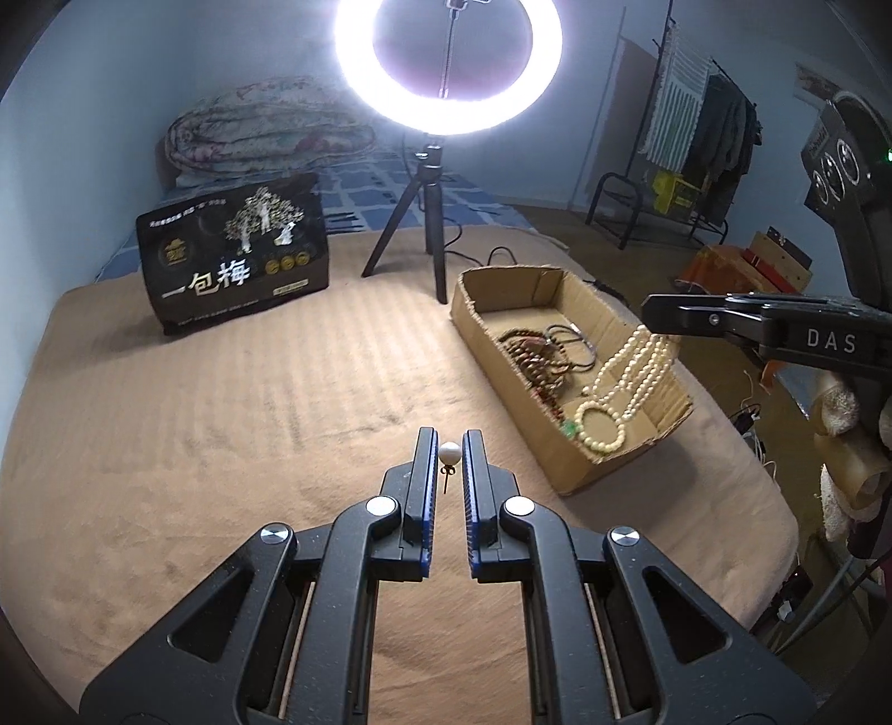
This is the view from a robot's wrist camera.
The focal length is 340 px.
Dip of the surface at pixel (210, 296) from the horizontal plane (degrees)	88
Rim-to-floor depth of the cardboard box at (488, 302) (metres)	0.06
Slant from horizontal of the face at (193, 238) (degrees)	66
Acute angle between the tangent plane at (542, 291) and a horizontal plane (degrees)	85
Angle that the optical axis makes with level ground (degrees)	43
